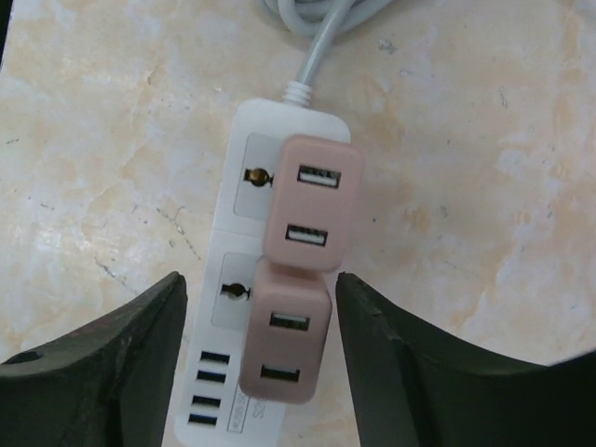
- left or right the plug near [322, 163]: right
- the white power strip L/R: left
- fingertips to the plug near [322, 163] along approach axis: 0.9 cm
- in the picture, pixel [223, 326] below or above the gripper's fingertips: below
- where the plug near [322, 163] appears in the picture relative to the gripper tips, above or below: above
